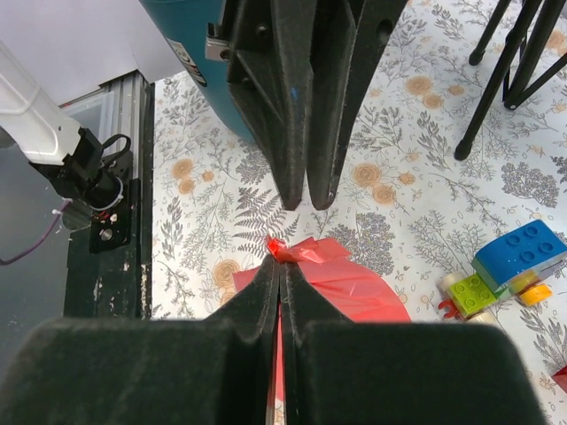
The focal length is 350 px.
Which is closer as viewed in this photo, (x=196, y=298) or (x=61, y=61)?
(x=196, y=298)

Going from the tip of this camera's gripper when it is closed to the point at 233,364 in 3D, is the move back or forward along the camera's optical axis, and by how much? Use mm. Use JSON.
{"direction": "back", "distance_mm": 108}

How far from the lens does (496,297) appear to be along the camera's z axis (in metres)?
0.33

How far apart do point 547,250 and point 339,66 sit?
0.796 feet

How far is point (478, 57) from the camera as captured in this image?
516mm

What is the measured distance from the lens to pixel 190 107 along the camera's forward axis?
65.4 cm

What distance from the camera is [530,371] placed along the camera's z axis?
1.118 feet

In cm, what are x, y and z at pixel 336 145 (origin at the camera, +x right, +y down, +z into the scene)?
(2.3, -3.1, 15.3)

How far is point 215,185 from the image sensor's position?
55.1 centimetres

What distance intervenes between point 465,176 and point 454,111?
0.11 m

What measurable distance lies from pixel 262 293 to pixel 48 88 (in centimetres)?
86.6

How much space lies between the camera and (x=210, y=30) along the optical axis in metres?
0.18

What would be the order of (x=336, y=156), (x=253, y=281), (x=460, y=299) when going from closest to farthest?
(x=253, y=281), (x=336, y=156), (x=460, y=299)

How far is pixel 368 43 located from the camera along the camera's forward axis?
143 mm

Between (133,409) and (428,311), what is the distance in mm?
411

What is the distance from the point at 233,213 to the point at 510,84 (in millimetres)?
444

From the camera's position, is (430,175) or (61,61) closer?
(430,175)

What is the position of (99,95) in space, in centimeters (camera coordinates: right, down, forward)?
(-40.4, -26.6, 75.7)

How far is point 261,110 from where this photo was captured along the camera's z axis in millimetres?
179

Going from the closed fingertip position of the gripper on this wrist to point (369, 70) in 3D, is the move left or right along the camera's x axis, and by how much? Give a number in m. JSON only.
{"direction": "right", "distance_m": 0.038}

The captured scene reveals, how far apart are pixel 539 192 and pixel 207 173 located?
0.46 meters

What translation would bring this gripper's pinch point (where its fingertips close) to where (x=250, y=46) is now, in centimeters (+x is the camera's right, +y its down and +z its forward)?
(-1.4, -10.0, 1.5)

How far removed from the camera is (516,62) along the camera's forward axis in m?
0.52

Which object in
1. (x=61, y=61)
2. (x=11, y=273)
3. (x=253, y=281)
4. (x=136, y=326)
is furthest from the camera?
(x=61, y=61)

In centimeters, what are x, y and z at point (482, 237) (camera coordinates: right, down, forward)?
(23.7, 2.5, 41.2)

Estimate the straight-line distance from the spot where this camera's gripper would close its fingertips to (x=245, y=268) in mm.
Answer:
330

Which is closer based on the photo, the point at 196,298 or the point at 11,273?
the point at 196,298
